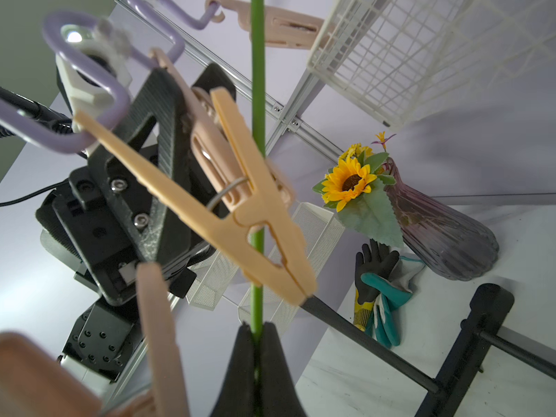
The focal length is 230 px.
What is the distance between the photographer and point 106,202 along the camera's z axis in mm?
117

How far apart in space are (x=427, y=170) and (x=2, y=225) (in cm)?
103.4

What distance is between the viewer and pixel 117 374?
8.28 inches

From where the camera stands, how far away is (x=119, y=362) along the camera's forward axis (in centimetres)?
20.4

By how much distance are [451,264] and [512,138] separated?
18.7 cm

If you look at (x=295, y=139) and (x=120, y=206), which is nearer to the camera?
(x=120, y=206)

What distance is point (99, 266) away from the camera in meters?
0.111

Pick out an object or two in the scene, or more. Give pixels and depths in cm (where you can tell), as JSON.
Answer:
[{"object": "yellow-headed artificial tulip", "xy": [257, 72]}, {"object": "pale pink plastic clothespin", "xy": [210, 159], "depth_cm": 7.6}]

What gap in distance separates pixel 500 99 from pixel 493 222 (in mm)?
204

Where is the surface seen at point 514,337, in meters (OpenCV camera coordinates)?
(0.296, 0.152, 0.331)

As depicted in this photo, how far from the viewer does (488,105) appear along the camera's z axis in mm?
335

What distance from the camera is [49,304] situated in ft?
1.859

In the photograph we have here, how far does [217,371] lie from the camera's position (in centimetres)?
65.6

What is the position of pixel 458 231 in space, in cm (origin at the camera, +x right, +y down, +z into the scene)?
(27.3, 3.2, 38.9)

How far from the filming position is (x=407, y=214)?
0.392 metres

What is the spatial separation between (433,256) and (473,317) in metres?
0.088

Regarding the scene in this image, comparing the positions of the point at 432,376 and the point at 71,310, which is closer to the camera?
the point at 432,376

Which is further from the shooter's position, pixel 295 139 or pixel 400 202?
pixel 295 139
